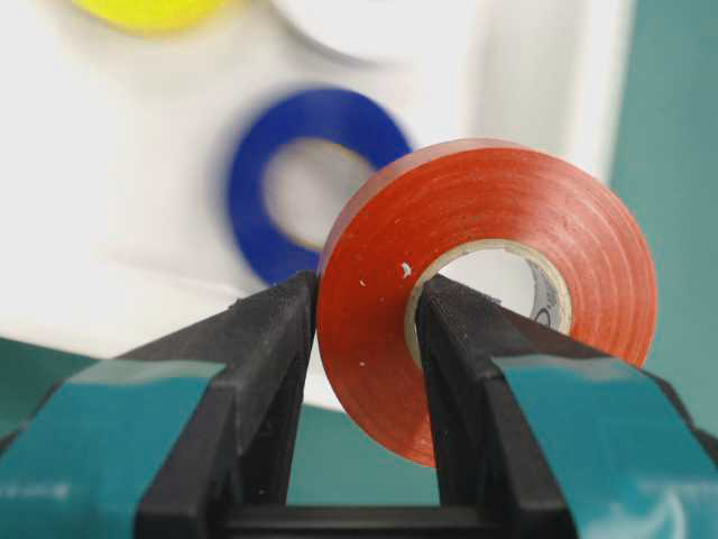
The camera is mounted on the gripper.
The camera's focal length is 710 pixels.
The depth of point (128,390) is 86 mm.
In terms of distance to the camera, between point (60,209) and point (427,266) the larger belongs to point (60,209).
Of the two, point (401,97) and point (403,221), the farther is point (401,97).
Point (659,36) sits 261 mm from the camera.
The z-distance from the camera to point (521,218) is 137 mm.
